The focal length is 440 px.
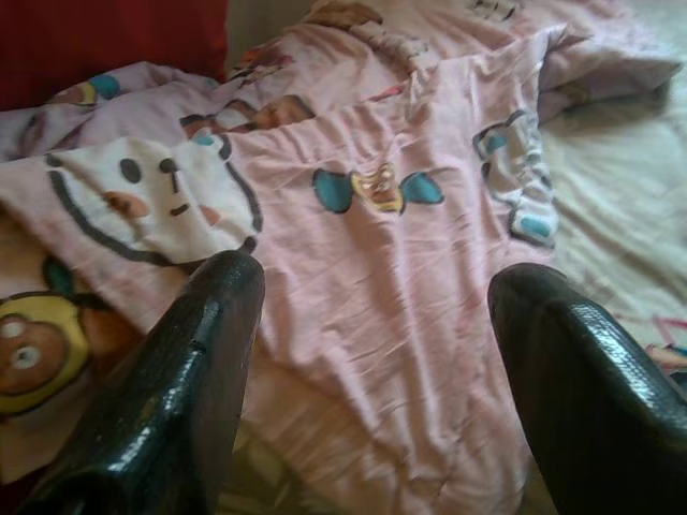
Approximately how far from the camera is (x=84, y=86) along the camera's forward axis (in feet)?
1.660

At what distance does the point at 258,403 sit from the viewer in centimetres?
32.9

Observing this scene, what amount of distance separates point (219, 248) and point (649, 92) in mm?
735

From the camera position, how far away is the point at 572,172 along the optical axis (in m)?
0.533

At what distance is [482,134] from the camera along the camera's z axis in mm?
520

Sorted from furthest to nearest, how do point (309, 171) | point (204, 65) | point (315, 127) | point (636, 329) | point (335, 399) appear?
point (204, 65) > point (315, 127) > point (309, 171) > point (636, 329) > point (335, 399)

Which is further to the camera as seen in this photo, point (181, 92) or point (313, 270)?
point (181, 92)

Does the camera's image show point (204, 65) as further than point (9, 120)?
Yes

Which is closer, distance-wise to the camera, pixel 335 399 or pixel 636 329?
pixel 335 399

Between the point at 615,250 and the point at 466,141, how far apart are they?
0.199m

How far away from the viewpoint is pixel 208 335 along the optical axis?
67 mm

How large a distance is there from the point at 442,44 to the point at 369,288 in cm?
59.1

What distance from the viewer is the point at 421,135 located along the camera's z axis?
19.63 inches

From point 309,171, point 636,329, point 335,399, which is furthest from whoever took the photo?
point 309,171

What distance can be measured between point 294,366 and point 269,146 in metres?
0.244

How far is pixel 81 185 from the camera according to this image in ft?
1.055

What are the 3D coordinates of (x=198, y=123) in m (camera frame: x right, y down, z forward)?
(-0.184, -0.168, 0.536)

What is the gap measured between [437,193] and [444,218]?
34 millimetres

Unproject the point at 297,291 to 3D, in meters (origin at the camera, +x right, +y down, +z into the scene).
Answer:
(-0.040, 0.027, 0.359)

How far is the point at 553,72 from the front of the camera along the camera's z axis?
1.946 feet

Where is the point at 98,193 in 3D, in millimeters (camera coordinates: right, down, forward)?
(-188, -49, 326)

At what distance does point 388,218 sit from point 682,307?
28.2cm

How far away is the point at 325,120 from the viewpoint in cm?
52.1
